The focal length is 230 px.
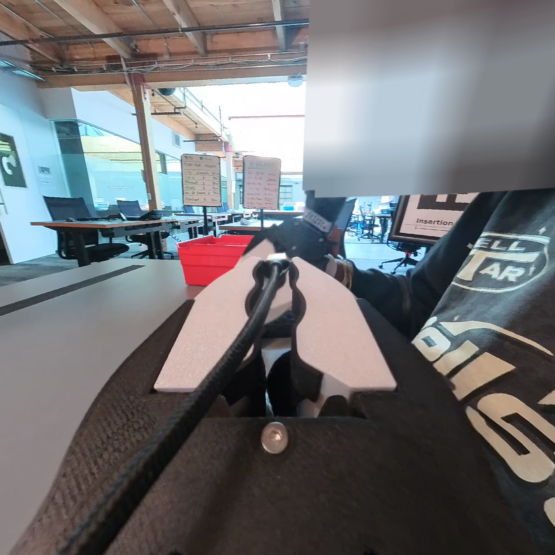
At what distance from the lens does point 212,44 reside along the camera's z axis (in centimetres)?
367.6

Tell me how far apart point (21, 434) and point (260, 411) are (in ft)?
0.639

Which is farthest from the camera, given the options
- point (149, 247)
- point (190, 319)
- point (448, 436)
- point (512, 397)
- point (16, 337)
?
point (149, 247)

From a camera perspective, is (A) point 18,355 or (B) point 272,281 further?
(A) point 18,355

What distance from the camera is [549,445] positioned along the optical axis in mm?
144

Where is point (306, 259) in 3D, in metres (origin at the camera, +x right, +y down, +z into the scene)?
(0.036, -0.022, 0.289)

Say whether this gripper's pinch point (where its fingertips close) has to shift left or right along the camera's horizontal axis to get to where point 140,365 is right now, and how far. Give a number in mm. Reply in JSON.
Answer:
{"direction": "left", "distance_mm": 40}

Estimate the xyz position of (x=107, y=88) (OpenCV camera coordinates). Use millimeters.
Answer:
(-3002, -3345, 4117)

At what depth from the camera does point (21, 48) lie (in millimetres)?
3717

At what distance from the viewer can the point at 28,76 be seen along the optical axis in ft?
12.339

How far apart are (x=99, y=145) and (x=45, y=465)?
6.421m

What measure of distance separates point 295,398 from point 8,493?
0.198m

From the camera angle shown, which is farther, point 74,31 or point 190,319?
point 74,31

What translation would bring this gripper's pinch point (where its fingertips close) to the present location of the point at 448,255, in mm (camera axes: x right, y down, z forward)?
(255, -22, 202)

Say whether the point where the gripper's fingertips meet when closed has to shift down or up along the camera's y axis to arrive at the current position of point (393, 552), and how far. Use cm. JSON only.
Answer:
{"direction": "down", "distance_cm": 5.3}

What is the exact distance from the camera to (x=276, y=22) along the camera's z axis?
9.175 ft

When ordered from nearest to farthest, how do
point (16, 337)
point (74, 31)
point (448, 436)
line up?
point (448, 436), point (16, 337), point (74, 31)

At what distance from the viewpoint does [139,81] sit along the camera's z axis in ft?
12.838

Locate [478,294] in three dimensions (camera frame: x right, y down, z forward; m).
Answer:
(0.209, 0.017, 0.243)

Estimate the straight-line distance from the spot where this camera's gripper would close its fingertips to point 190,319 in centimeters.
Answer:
7.1

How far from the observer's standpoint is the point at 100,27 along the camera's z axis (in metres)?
3.178

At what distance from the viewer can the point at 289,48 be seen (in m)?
3.582

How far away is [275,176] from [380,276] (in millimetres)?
1335

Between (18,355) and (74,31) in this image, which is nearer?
(18,355)

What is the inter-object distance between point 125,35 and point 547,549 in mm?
4748

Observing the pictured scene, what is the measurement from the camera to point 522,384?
16.5 centimetres

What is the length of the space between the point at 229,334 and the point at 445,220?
2.101ft
